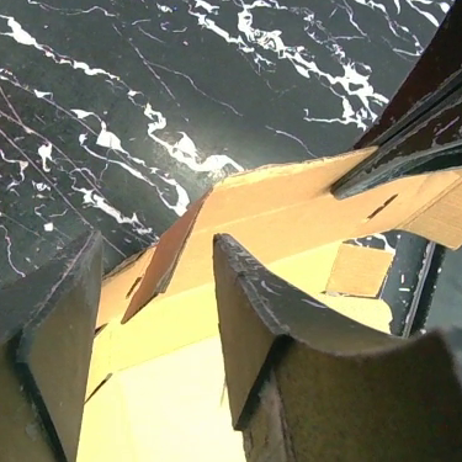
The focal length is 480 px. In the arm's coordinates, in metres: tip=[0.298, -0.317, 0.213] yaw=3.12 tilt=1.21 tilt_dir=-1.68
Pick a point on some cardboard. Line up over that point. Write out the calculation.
Cardboard: pixel (162, 311)
Spot straight below the gripper: (88, 303)
Gap right in the image: about 0.037 m
Gap up in the image: about -0.008 m
Image right, in the arm's axes = (cos(yaw), sin(yaw)) = (cos(3.12), sin(3.12)) = (-1.000, 0.022)
Image up, in the arm's axes = (-sin(yaw), cos(yaw)) = (-0.022, -1.000)
Move = gap right * image right + gap up * image up = 0.037 * (-1.000, 0.022) + (-0.008) * (-0.022, -1.000) = (-0.037, 0.009) m
New position = tip + move = (0.298, -0.317) + (-0.037, 0.009) = (0.261, -0.308) m
Length of the move = sqrt((-0.037)^2 + 0.009^2) = 0.038 m
Lined up to begin with (within 0.02 m)? 0.038 >= 0.02, so no
